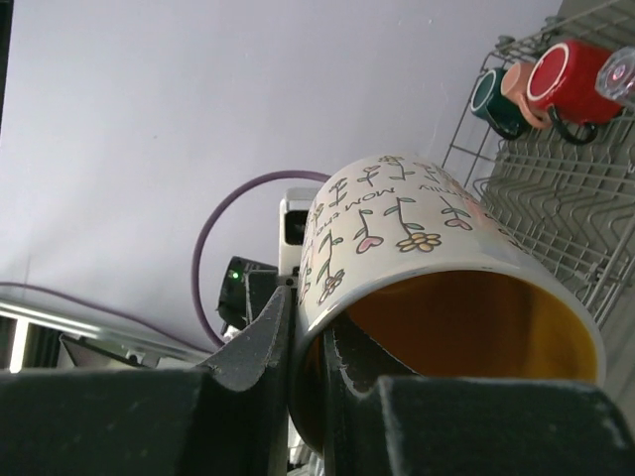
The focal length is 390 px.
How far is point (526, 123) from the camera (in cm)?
61.6
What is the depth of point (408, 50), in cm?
72.3
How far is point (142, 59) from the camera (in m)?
0.703
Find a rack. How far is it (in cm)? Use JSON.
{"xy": [561, 195], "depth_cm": 53.0}
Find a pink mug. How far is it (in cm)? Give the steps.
Position in the image: (517, 76)
Endpoints: (513, 64), (532, 126)
Size in the image = √((532 − 513)² + (126 − 64)²) = 65 px
True size ≈ 9.3 cm
Distance from the camera = focal length × true size ÷ size in the image = 390 × 9.3 ÷ 65 = 55.8 cm
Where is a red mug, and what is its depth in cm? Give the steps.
Position in the image: (561, 84)
Endpoints: (545, 53), (611, 118)
Size in the image = √((611 − 545)² + (118 − 53)²) = 93 px
True size ≈ 11.4 cm
Distance from the camera = focal length × true size ÷ size in the image = 390 × 11.4 ÷ 93 = 47.8 cm
